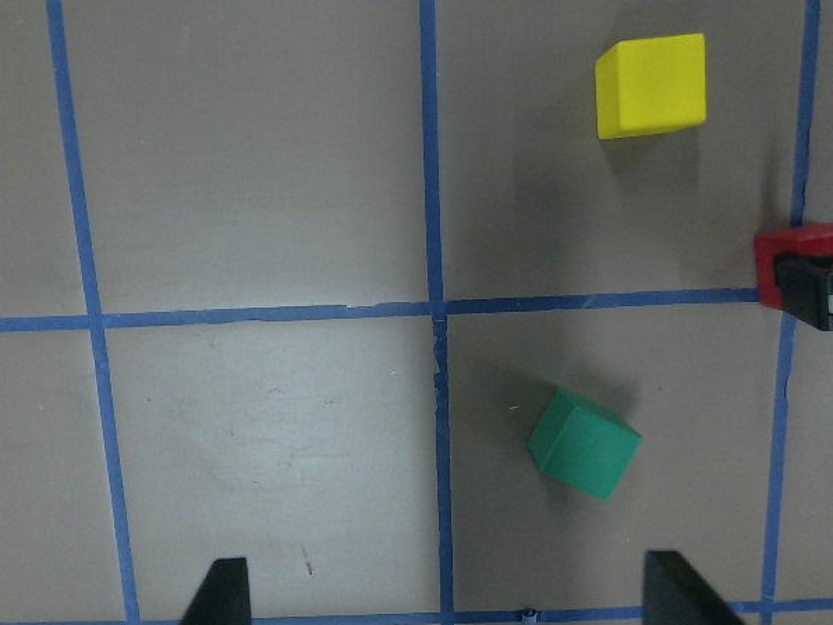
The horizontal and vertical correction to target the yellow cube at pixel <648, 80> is 13.4 cm to the right and 18.0 cm up.
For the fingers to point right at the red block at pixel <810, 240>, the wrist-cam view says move up.
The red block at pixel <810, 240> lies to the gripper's right.
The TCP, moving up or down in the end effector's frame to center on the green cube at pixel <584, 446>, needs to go 4.1 cm down.
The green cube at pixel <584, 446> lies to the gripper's right.
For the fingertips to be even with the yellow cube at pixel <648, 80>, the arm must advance 23.4 cm.
